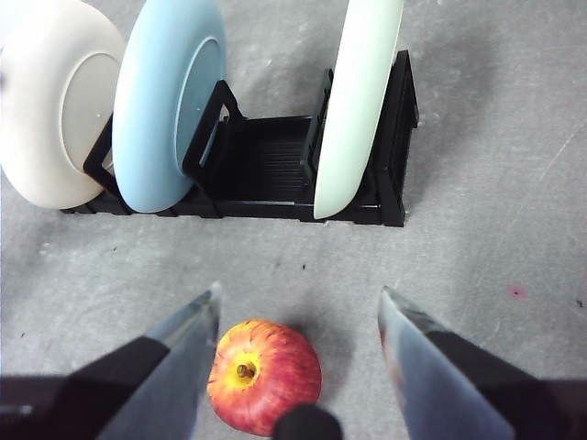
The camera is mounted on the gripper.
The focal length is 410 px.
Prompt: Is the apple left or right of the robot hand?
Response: left

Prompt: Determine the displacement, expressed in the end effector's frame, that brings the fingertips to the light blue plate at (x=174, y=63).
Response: left: 3.4 inches, up: 2.7 inches, forward: 7.4 inches

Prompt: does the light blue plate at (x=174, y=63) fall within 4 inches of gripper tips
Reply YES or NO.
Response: NO

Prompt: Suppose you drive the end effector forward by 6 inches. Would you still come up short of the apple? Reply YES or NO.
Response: NO

